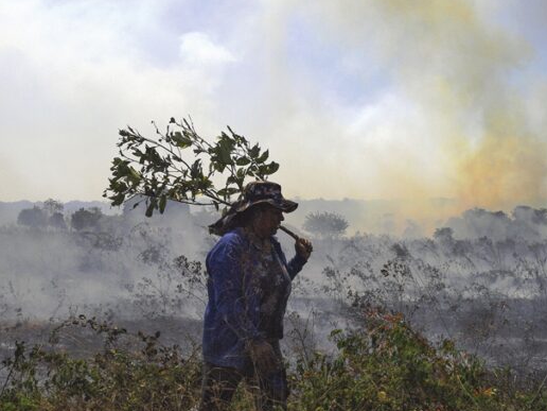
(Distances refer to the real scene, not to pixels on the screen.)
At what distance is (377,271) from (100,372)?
19.8m

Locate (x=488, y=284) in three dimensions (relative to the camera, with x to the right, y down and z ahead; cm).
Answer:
(603, 221, 2170)

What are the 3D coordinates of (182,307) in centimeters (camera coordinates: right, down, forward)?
(-219, 247, 1885)

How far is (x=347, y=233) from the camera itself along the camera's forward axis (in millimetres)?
41362

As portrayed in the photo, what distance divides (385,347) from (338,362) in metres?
0.36

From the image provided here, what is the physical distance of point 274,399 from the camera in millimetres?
4381

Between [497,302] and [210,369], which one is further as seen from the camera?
[497,302]

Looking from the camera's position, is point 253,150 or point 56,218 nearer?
point 253,150

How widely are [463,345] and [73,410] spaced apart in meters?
9.31

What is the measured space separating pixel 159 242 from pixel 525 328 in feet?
45.4

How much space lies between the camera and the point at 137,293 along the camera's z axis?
66.5 ft

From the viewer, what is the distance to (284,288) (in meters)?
4.88

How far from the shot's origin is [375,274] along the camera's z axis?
2363 centimetres

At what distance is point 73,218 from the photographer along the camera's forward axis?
32.6 meters

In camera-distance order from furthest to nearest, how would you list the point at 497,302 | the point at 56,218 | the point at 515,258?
the point at 56,218 → the point at 515,258 → the point at 497,302

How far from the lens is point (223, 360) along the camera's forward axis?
460 cm

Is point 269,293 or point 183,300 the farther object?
point 183,300

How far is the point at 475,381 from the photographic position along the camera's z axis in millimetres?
5221

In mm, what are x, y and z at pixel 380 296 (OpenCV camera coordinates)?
(2088, 1788, 15166)

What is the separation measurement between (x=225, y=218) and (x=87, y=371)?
86.7 inches

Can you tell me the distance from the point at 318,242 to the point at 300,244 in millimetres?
27693

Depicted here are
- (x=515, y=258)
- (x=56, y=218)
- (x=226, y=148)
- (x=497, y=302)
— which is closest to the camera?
(x=226, y=148)

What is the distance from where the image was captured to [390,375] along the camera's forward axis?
4.97 m
